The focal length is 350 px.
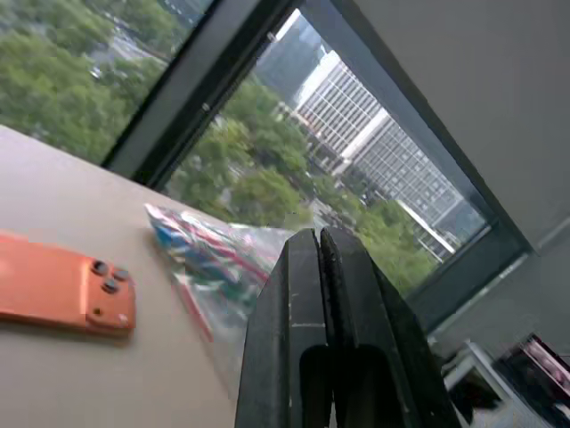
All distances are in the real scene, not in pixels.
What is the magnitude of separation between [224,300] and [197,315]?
0.113ft

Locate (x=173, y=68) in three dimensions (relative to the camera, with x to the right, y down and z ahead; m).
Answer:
(-0.242, -0.320, 0.757)

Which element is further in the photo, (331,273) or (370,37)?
(370,37)

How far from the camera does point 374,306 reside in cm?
6.5

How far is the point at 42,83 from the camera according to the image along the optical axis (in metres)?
0.943

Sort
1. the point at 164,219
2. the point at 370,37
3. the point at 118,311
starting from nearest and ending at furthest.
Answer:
the point at 118,311 → the point at 164,219 → the point at 370,37

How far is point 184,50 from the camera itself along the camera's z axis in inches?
28.58

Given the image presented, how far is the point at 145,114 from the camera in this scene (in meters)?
0.812

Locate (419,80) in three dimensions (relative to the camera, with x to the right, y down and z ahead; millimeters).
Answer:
(324, -324, 837)

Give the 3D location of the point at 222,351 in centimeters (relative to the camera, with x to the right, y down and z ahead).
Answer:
(-5.7, 12.5, 32.0)

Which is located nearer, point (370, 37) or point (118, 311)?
point (118, 311)

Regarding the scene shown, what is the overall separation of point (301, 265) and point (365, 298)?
0.016 meters

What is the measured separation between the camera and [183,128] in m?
0.805

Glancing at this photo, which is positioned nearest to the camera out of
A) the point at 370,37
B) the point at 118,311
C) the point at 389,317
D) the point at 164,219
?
the point at 389,317

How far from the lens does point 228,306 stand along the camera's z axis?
1.188 feet

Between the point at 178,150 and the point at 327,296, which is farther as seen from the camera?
the point at 178,150

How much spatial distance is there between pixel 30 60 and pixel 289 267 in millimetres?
1156

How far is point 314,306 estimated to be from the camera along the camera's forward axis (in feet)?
0.216

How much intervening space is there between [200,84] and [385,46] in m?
0.410

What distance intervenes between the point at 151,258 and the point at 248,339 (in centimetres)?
33.1

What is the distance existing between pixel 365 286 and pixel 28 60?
1173 millimetres

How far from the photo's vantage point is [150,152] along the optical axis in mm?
816

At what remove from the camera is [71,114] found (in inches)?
38.40
